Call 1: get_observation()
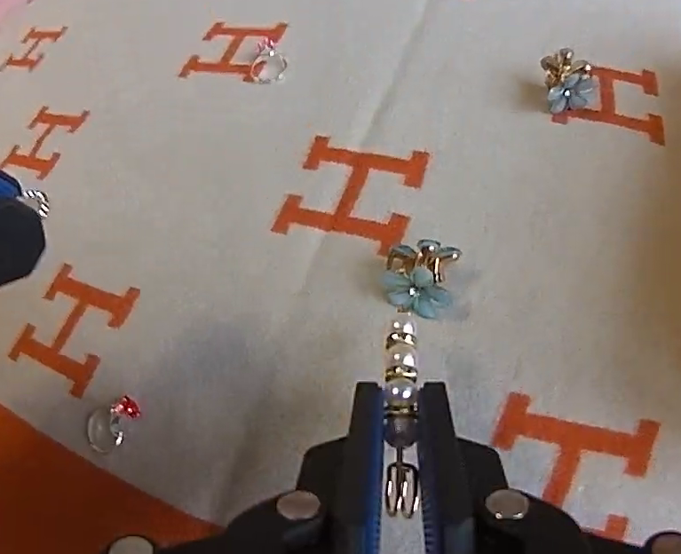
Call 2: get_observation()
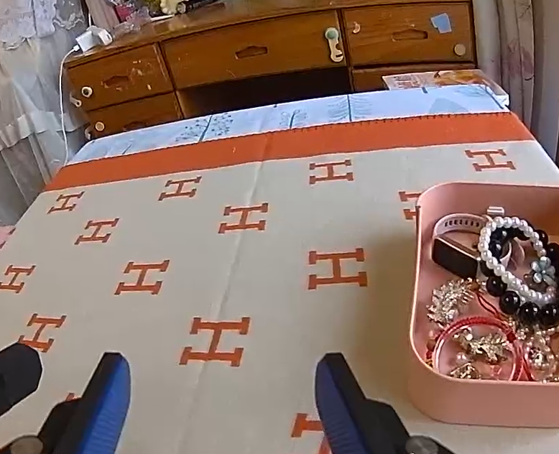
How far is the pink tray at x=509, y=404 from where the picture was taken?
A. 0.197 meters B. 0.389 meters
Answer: A
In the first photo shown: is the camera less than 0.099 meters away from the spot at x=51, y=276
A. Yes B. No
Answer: B
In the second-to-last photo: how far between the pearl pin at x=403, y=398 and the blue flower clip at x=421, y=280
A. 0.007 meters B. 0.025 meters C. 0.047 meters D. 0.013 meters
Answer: C
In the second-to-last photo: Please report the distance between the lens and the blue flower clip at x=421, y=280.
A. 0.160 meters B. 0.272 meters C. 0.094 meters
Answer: A
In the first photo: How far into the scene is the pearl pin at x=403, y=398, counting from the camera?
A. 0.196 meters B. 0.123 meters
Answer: B
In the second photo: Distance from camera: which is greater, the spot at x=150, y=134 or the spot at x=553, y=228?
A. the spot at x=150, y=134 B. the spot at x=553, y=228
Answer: A
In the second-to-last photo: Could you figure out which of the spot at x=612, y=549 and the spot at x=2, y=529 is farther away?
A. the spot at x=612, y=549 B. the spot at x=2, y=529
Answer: B
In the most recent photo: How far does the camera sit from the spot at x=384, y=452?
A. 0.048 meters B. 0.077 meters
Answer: B
